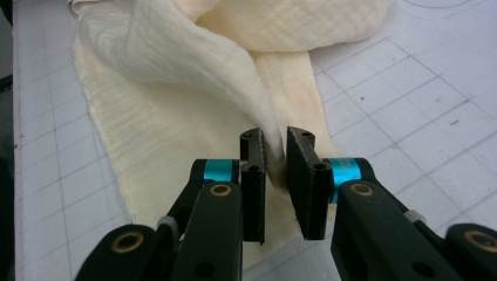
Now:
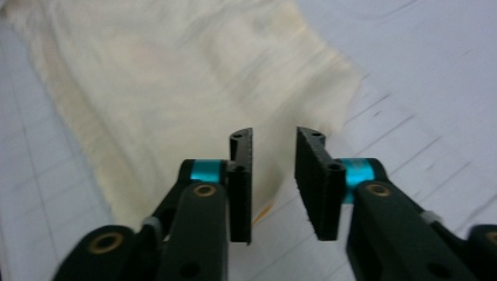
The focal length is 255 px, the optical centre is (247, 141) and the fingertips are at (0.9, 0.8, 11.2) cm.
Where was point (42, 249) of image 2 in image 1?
[58, 259]
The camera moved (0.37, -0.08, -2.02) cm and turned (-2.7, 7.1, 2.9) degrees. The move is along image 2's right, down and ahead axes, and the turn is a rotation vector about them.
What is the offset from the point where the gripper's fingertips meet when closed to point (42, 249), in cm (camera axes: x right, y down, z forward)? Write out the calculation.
Match in image 1: (58, 259)
Lens distortion: small
Without the rotation = (58, 259) rotated by (2.7, -7.1, -2.9) degrees = (16, 267)
Disparity in x = 16 − 42 = -26 px
Pixels from centre = 16 − 247 = -231 px
Depth = (focal length × move right − pixels from centre × move ahead) / disparity = (255 × 0.37 − (-231) × (-2.02)) / (-26) = (94.35 − 466.62) / (-26) = -372.27 / (-26) = 14.3 cm
Right of the camera ≈ -11.6 cm
Down from the camera ≈ 6.2 cm
Offset = (right, down, depth) − fingertips = (-11.6, 6.2, 14.3) − (0.9, 0.8, 11.2) = (-12.5, 5.4, 3.1) cm
If I closed now, would that point be between the fingertips? no
